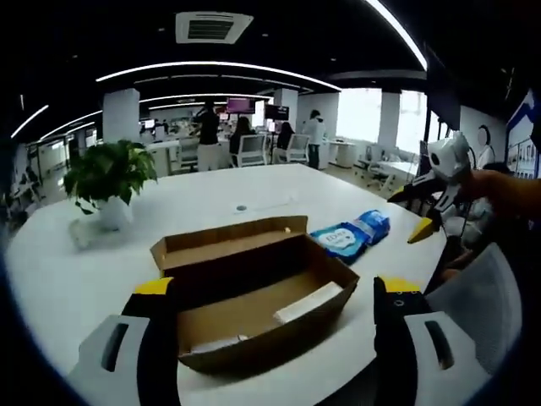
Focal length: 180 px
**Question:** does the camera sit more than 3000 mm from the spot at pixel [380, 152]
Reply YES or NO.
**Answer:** YES

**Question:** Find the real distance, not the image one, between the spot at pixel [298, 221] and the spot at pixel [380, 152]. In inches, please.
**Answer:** 174 in

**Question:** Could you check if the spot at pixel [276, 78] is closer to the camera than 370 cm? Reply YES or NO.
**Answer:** NO

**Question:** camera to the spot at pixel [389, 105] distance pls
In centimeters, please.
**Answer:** 379 cm

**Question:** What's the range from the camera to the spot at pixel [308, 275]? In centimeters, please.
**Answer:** 36 cm

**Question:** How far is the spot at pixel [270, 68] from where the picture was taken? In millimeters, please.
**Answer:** 3818 mm

